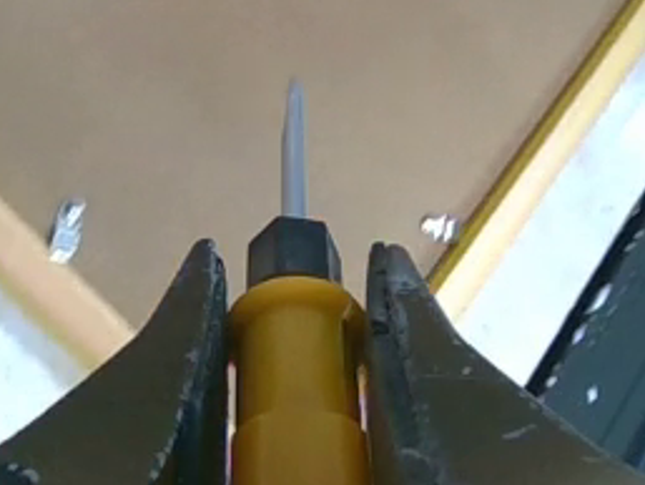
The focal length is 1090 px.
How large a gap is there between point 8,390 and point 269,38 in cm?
14.2

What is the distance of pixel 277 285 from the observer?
0.13 meters

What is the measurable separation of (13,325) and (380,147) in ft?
0.48

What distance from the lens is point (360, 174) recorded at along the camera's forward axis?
391 mm

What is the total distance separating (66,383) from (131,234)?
0.162 feet

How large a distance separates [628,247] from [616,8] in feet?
0.34

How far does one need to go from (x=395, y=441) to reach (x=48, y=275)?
253 millimetres

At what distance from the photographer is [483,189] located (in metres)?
0.42

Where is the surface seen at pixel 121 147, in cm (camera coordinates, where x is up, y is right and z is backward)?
(3.0, -6.3, -33.7)

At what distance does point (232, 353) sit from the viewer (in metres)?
0.12

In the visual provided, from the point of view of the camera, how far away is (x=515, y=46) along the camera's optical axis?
43.0 cm

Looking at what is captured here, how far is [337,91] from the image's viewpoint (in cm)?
38.4

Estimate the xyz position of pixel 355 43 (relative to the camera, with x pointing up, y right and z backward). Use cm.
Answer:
(7.2, 1.2, -38.8)

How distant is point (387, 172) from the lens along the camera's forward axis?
0.40 m

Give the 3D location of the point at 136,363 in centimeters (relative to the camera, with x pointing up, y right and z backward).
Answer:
(-1.1, -1.8, -10.6)

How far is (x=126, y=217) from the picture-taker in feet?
1.11

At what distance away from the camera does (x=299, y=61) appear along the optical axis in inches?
14.74
